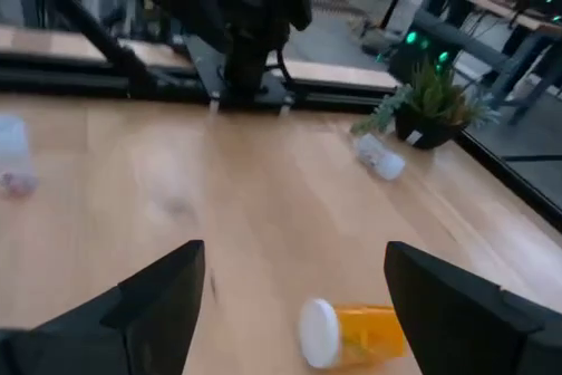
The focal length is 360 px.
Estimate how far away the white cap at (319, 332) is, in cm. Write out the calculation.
Physical size ≈ 4.6 cm
Edges: (319, 299), (319, 367)
Size in the image = 367 − 299 = 68 px
Distance = focal length × physical size / size in the image = 360 × 4.6 / 68 = 24.4 cm
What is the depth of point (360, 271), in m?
0.34
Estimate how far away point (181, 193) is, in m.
0.36
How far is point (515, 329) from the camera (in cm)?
6.1
